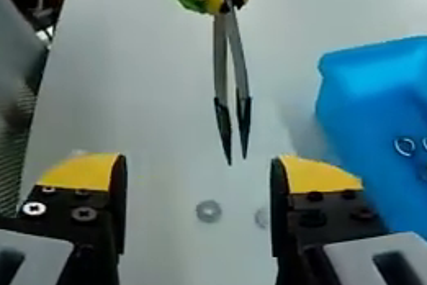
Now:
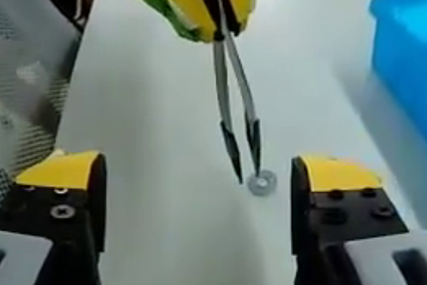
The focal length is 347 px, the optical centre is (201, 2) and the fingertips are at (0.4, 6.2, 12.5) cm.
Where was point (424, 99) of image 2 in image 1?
[358, 150]
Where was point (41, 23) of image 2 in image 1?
[8, 31]
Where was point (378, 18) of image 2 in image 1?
[325, 75]
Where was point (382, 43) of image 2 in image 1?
[326, 96]
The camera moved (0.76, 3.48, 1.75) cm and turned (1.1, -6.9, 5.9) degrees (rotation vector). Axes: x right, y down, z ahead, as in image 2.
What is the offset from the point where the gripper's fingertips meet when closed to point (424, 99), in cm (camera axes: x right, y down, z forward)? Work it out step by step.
In image 1: (358, 150)
Lens distortion: too large to triangulate
Estimated depth ≈ 16.1 cm
Right of the camera ≈ 12.6 cm
Down from the camera ≈ 5.4 cm
From the fingertips = (right, down, depth) − fingertips = (12.6, 5.4, 16.1) − (0.4, 6.2, 12.5) = (12.2, -0.8, 3.6) cm
Between the fingers? no
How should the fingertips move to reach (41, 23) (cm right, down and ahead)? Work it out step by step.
In image 1: (8, 31)
Lens distortion: too large to triangulate
Estimated depth ≈ 29.5 cm
Right of the camera ≈ -14.7 cm
Down from the camera ≈ 1.9 cm
From the fingertips = (right, down, depth) − fingertips = (-14.7, 1.9, 29.5) − (0.4, 6.2, 12.5) = (-15.1, -4.3, 17.0) cm
Between the fingers? no
